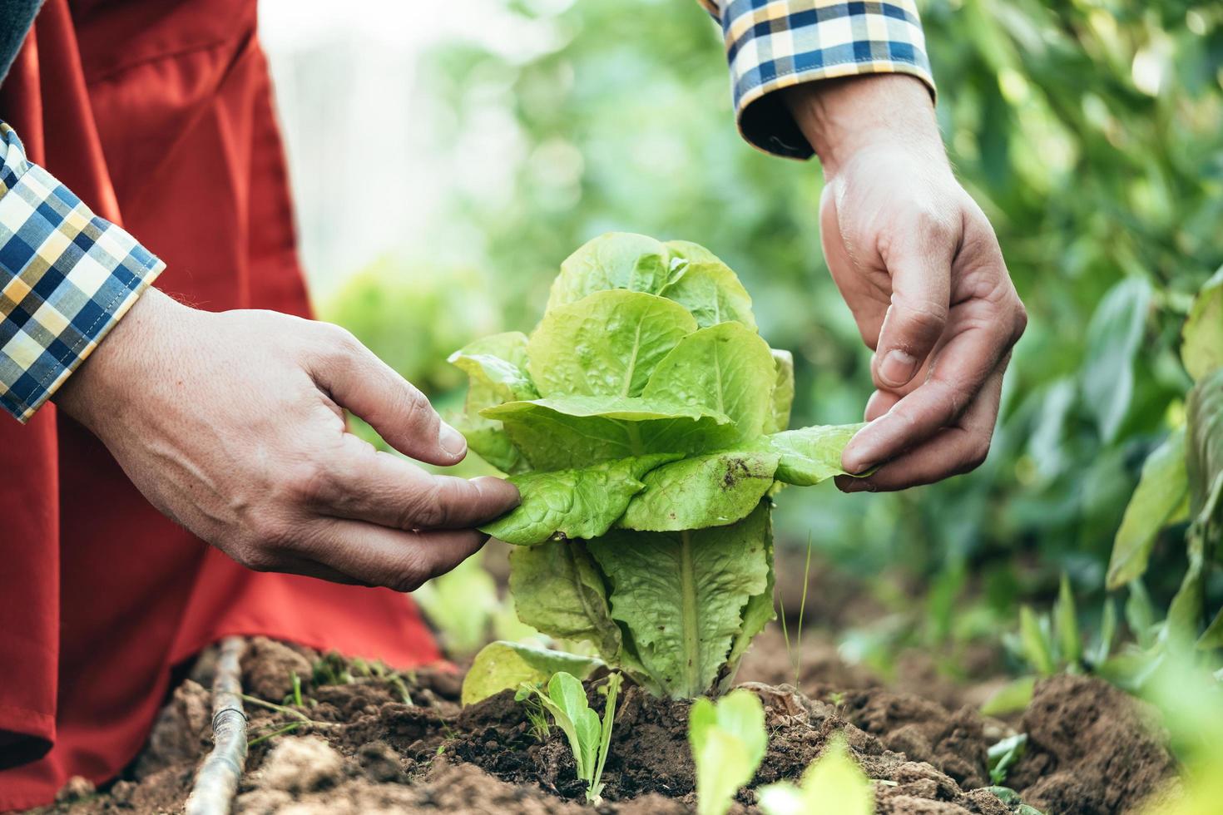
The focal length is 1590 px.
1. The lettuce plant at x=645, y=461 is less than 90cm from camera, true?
Yes
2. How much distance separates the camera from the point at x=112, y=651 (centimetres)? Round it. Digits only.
80
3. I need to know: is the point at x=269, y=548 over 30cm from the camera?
Yes
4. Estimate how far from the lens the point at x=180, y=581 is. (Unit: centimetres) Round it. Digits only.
81
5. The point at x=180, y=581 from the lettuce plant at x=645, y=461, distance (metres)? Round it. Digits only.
0.32
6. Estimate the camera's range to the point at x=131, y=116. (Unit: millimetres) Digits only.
776
